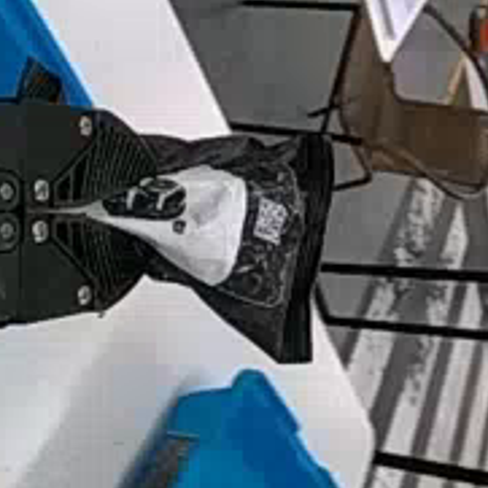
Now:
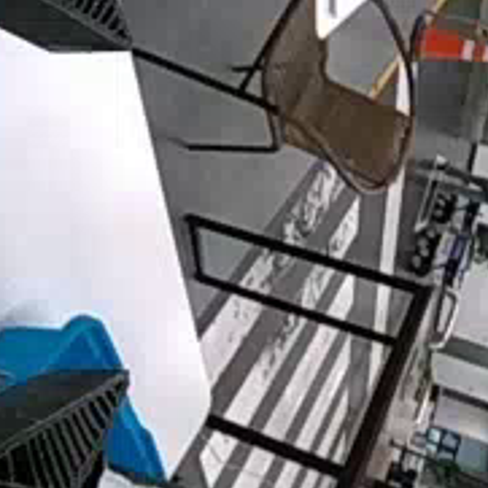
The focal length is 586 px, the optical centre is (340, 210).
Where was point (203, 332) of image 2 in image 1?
[347, 370]
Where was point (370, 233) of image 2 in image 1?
[481, 237]
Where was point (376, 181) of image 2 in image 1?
[474, 185]
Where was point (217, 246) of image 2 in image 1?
[336, 287]
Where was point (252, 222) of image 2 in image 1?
[362, 255]
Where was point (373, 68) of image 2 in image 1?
[441, 76]
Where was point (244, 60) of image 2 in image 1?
[318, 104]
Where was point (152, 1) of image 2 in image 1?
[222, 75]
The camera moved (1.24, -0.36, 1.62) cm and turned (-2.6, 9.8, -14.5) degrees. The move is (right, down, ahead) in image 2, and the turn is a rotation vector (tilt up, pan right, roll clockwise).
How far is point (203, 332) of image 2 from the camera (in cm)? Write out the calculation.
Same point in image 1: (347, 370)
Lens distortion: small
Corrected for the turn = (347, 370) rotated by (2.6, -9.8, 14.5) degrees = (210, 329)
Parallax in x = 210 - 203 = 7 px, too small to triangulate
Estimated depth ≈ 258.9 cm
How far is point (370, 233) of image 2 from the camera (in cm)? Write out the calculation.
Same point in image 1: (481, 237)
Lens distortion: small
Corrected for the turn = (481, 237) rotated by (2.6, -9.8, 14.5) degrees = (371, 231)
Parallax in y = 231 - 233 = -2 px, too small to triangulate
Estimated depth ≈ 524.9 cm
